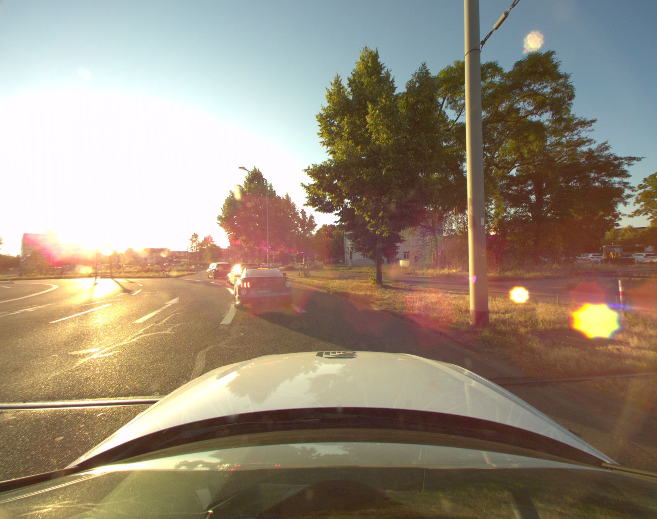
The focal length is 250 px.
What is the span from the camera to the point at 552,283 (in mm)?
12041

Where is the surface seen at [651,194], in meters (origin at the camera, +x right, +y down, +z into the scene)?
(55.95, -11.06, 43.26)

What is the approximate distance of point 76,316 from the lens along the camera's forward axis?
6540 millimetres

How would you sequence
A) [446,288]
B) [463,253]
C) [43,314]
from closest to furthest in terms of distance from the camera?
[43,314] < [446,288] < [463,253]

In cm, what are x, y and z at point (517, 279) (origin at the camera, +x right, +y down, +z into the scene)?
(1011, 117, 1347)

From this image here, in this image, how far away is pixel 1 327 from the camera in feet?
18.5

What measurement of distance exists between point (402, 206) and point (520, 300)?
5098 mm

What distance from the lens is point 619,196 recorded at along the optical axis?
61.0ft

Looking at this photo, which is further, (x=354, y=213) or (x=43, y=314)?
(x=354, y=213)

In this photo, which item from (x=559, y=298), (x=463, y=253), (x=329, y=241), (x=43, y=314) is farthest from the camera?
(x=329, y=241)

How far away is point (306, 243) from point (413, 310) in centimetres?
1527

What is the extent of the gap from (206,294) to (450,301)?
979 cm

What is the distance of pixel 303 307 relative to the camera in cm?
755

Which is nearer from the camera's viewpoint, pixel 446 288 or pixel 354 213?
pixel 446 288

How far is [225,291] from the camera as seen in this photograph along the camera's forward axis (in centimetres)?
1204

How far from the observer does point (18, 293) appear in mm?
12289

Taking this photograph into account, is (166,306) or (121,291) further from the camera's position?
(121,291)

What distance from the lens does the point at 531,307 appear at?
249 inches

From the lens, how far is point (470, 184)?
5.00 meters

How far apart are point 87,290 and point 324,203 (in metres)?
13.8

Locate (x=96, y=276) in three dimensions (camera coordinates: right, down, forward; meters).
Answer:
(-36.37, 2.73, 37.74)

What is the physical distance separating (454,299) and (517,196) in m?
19.2

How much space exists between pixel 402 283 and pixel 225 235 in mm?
22068
